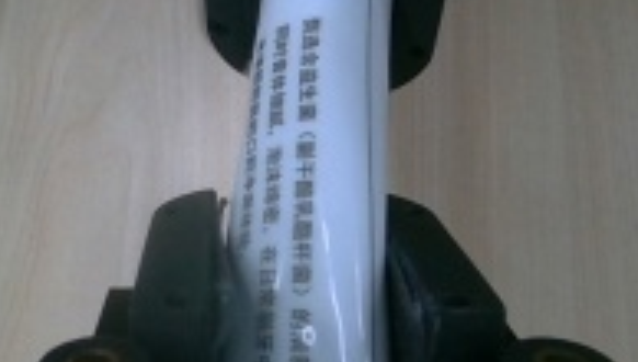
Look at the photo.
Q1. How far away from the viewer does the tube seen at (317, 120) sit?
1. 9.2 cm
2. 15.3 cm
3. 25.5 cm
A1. 1. 9.2 cm

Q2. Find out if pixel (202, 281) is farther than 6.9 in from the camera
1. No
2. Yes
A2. 1. No

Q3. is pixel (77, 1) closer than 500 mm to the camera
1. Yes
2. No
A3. 1. Yes

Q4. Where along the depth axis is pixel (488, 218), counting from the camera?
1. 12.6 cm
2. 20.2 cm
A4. 2. 20.2 cm

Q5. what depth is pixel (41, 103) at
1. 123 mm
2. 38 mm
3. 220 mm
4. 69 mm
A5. 3. 220 mm

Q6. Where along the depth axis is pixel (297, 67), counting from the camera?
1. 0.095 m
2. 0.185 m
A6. 1. 0.095 m

